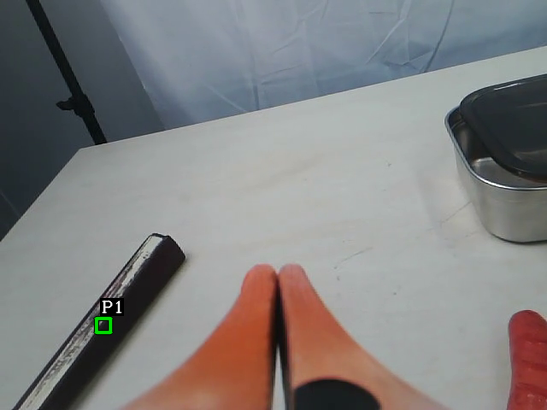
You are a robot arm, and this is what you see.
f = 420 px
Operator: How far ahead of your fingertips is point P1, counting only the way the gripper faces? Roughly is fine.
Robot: around 18 cm
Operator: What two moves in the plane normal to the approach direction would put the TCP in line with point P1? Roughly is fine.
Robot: left 14 cm, down 16 cm
